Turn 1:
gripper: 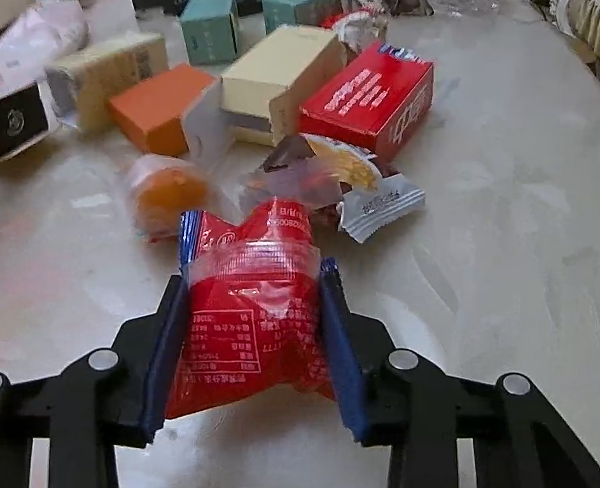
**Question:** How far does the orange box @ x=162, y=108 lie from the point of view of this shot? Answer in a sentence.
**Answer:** The range from the camera to the orange box @ x=162, y=108 is 22.7cm.

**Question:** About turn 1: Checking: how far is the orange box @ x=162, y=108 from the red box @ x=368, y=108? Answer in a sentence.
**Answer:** The direct distance between the orange box @ x=162, y=108 and the red box @ x=368, y=108 works out to 12.9cm.

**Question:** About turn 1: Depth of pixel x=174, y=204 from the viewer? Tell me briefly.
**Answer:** The photo places pixel x=174, y=204 at a depth of 16.3cm.

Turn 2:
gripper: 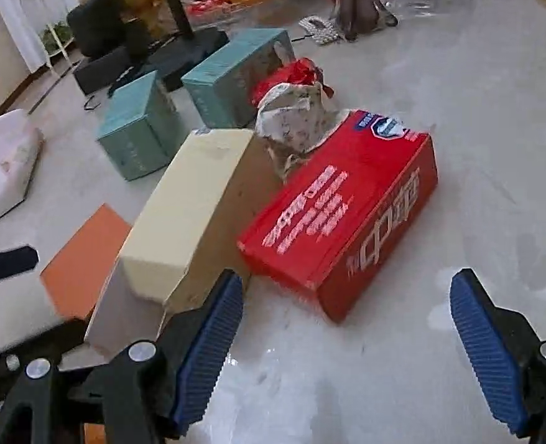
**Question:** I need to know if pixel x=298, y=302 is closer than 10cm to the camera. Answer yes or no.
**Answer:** No

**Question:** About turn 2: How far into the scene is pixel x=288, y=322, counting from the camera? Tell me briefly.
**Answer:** The z-distance from the camera to pixel x=288, y=322 is 18.0cm.

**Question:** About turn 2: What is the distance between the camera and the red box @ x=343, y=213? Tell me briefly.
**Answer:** From the lens, the red box @ x=343, y=213 is about 16.3cm away.

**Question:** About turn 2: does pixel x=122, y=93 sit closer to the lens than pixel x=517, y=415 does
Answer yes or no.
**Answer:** No

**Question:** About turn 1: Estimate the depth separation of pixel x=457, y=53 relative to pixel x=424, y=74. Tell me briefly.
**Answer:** Relative to pixel x=424, y=74, pixel x=457, y=53 is further back by 10.1cm.

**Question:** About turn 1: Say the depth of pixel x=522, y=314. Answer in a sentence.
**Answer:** From the look of it, pixel x=522, y=314 is 15.8cm from the camera.

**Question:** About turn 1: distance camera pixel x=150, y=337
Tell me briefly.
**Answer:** The camera sees pixel x=150, y=337 at a depth of 9.0cm.

